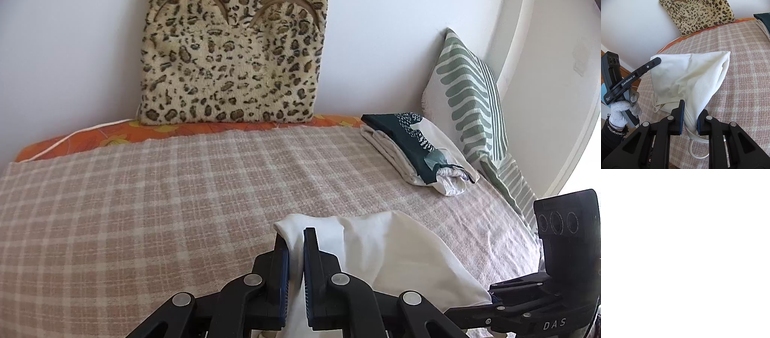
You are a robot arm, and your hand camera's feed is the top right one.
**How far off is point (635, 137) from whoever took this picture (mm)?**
50

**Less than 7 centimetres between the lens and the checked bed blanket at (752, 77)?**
no

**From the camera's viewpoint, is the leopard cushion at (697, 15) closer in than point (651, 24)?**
yes

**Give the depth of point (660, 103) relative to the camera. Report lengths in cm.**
23.1

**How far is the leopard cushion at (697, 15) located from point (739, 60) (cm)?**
35.5

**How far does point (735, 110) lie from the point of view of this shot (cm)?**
14.3

